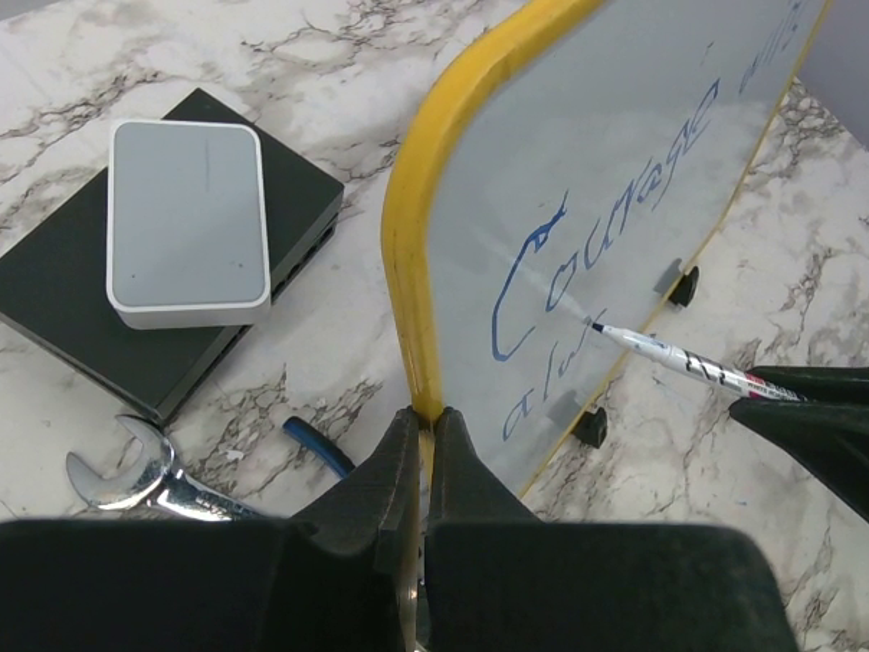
The sideways correction needed to align the end effector with the silvery wrench at pixel (144, 482) is 15 cm left.
The axial distance from the jaws to the flat black box at pixel (65, 281) is 11 cm.
The side offset from the fingertips to the flat black box at pixel (65, 281) works out to 18 cm left.
The range from the camera to the silvery wrench at pixel (144, 482) is 29 cm.
